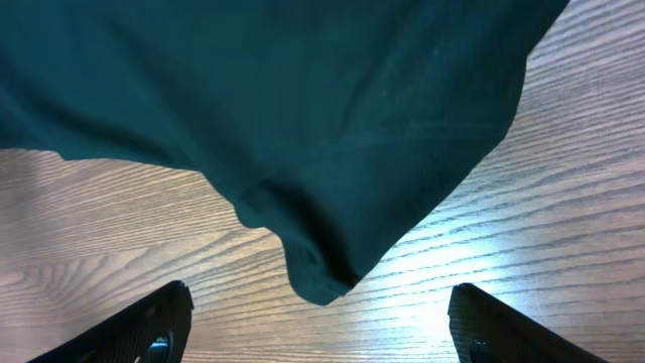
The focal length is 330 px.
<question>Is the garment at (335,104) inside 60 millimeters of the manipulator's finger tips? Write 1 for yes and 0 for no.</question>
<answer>0</answer>
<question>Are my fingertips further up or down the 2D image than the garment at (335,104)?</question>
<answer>down</answer>
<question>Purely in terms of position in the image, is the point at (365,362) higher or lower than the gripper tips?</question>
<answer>lower</answer>
